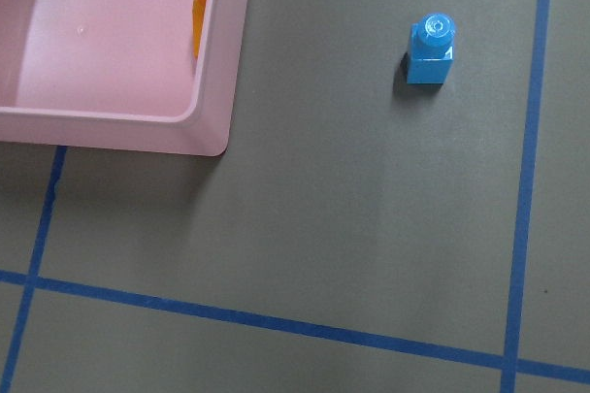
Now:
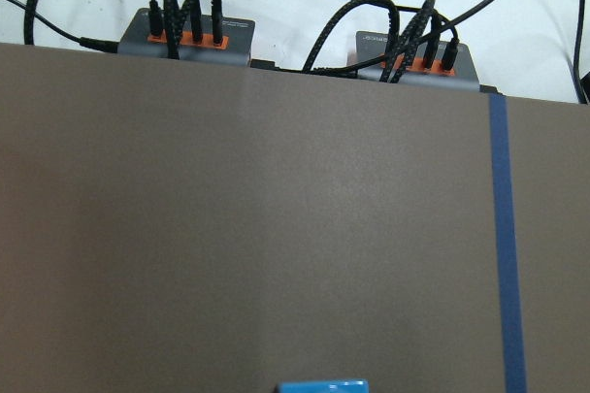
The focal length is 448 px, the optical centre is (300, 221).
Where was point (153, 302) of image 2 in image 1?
[343, 12]
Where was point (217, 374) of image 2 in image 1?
[375, 44]
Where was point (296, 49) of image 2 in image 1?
out of view
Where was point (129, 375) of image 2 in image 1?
[333, 43]
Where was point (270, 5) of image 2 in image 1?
out of view
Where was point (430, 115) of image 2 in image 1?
out of view
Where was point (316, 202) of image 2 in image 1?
out of view
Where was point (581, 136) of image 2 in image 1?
out of view
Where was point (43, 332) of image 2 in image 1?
[292, 25]
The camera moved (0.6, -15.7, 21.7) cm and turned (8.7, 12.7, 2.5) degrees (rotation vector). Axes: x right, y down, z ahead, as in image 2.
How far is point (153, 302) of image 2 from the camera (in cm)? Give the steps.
Same point in image 1: (343, 12)
Lens distortion: small
Corrected for the turn = (343, 12) rotated by (-8.7, -12.7, -2.5) degrees = (236, 90)
Shift in y = 90 - 302 = -212 px
Pixels from centre = 90 - 221 = -131 px
Depth = (focal length * move down - pixels from centre * move ahead) / shift = (448 * (-15.7) - (-131) * 21.7) / (-212) = (-7033.6 - (-2842.7)) / (-212) = -4190.9 / (-212) = 19.8 cm
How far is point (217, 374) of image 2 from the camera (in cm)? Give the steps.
Same point in image 1: (375, 44)
Lens distortion: small
Corrected for the turn = (375, 44) rotated by (-8.7, -12.7, -2.5) degrees = (268, 120)
Shift in y = 120 - 374 = -254 px
Pixels from centre = 120 - 221 = -101 px
Depth = (focal length * move down - pixels from centre * move ahead) / shift = (448 * (-15.7) - (-101) * 21.7) / (-254) = (-7033.6 - (-2191.7)) / (-254) = -4841.9 / (-254) = 19.1 cm
